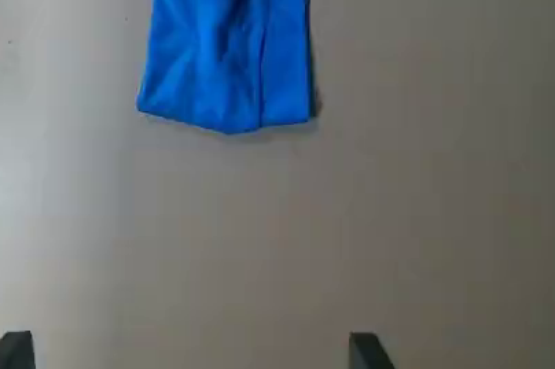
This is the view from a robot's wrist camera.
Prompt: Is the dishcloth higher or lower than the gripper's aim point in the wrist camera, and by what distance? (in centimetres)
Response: Up by 11.4 cm

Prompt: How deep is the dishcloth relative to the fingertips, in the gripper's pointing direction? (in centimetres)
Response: Roughly 35.2 cm

